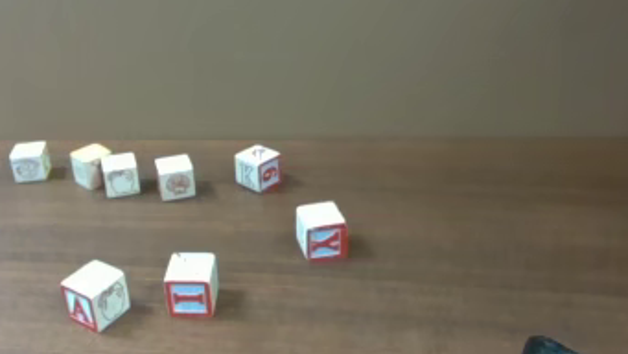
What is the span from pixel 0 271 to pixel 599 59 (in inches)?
21.62

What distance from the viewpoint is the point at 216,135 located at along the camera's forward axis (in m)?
0.628

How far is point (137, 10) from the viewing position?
56.4 cm

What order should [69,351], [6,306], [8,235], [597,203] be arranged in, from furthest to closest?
[597,203]
[8,235]
[6,306]
[69,351]

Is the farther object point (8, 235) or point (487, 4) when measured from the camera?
point (487, 4)

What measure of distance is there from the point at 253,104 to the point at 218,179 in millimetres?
109

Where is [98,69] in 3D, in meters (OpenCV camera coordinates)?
(-0.224, -0.112, 0.594)

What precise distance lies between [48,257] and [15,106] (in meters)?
0.262

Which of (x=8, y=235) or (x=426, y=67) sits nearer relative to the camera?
(x=8, y=235)

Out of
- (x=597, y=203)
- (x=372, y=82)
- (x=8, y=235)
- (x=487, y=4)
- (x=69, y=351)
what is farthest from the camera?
(x=372, y=82)

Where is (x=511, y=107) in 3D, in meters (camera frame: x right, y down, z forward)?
(0.188, -0.068, 0.610)

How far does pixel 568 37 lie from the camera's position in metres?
0.577

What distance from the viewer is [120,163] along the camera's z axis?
20.08 inches

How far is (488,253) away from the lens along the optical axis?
0.447m

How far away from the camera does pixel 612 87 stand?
599 millimetres

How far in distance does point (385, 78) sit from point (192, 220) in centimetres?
24.3

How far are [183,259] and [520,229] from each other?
0.832 ft

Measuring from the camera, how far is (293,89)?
60.2 centimetres

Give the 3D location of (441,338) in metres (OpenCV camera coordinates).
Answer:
(0.073, 0.094, 0.371)

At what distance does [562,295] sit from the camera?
0.408 metres

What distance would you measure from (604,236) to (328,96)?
10.61 inches

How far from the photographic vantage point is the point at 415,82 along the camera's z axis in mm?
598

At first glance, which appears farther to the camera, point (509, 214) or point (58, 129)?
point (58, 129)
